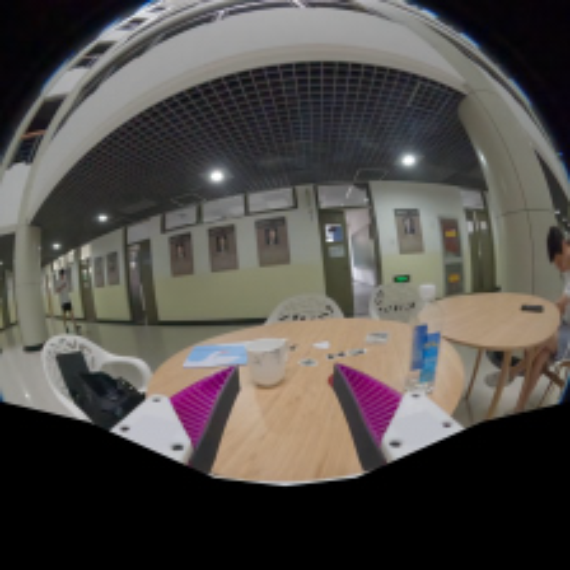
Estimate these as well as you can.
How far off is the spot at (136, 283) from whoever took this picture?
around 6.67m
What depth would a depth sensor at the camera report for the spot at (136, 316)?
around 6.72m
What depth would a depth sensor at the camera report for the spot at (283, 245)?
around 6.18m
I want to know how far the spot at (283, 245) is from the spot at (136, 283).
around 5.42m
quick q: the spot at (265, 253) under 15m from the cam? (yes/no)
yes
